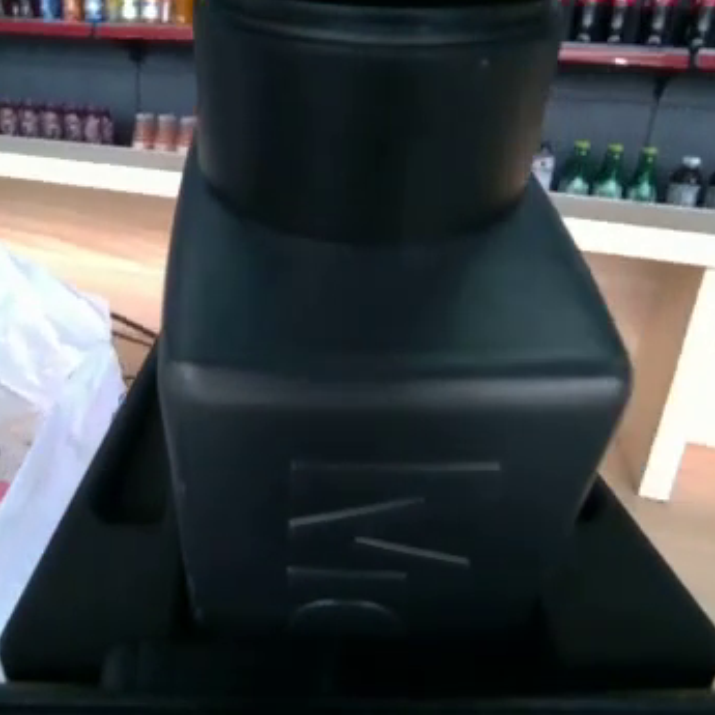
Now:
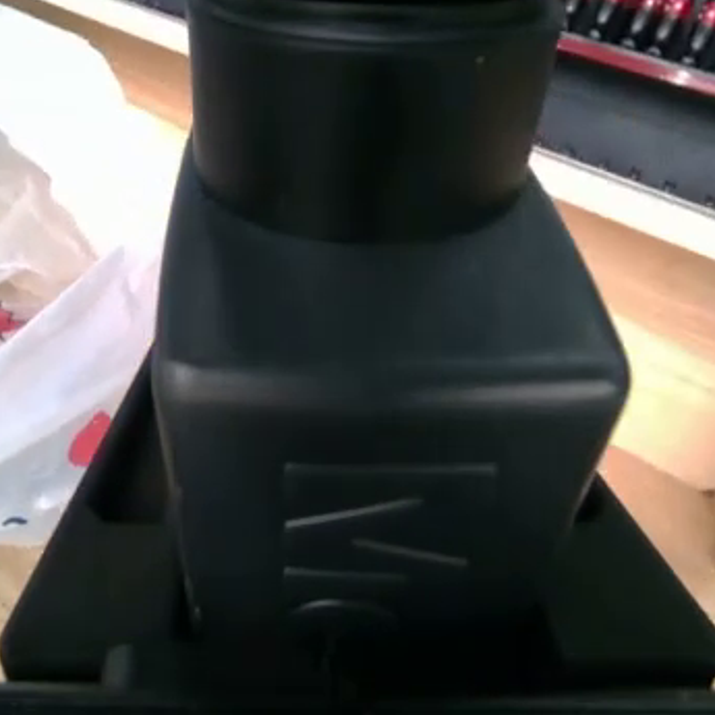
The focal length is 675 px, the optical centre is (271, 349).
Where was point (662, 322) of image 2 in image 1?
hidden
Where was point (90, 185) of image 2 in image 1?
[1, 341]
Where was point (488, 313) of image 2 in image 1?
on the gripper
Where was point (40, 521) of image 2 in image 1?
hidden
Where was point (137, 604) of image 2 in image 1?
on the gripper
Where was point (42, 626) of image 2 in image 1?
on the gripper
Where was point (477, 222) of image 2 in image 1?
on the gripper
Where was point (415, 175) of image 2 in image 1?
on the gripper
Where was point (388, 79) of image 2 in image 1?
on the gripper
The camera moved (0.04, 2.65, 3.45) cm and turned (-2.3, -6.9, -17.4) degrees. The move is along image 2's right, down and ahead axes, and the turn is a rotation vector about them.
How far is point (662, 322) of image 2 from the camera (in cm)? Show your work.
In image 1: hidden, so can't triangulate
Depth by eye: about 42.0 cm
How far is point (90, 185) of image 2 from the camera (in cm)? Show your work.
In image 1: (1, 341)
Lens distortion: small
Without the rotation = (1, 341) rotated by (2.3, 6.9, 17.4) degrees = (107, 249)
Parallax in y = 249 - 185 = 64 px
Pixels from centre = 249 - 349 = -100 px
Depth = (focal length * move down - pixels from centre * move ahead) / parallax = (675 * 2.65 - (-100) * 3.45) / 64 = (1788.75 - (-345)) / 64 = 2133.75 / 64 = 33.3 cm
